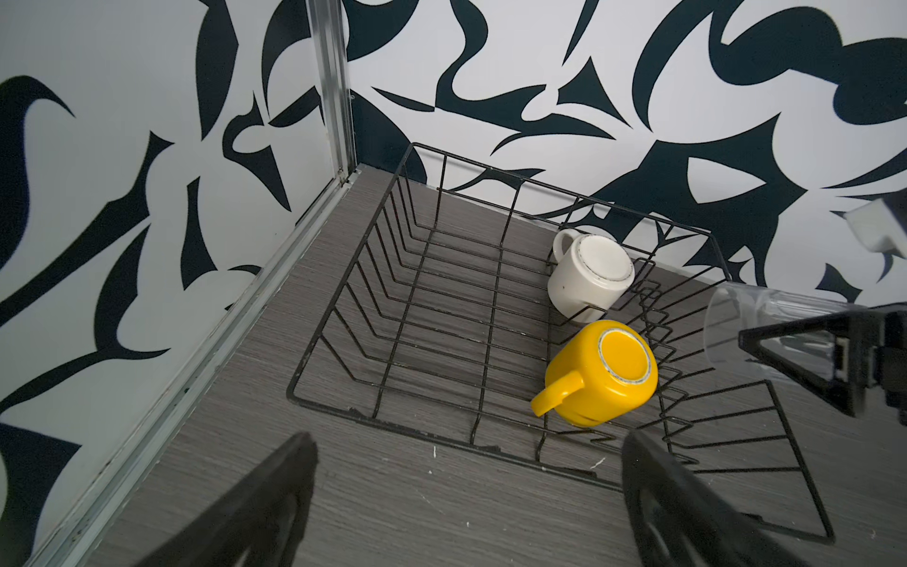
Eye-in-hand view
If an object at the centre and the white mug at (593, 274) were listed from left to right, would the white mug at (593, 274) be listed after or before the centre object?
=> after
If you had to point to where the yellow mug at (603, 373) isn't, would you point left or right of centre?
=> left
With the picture turned half a revolution, where would the gripper lie relative to the white mug at (593, 274), left or right?
=> right
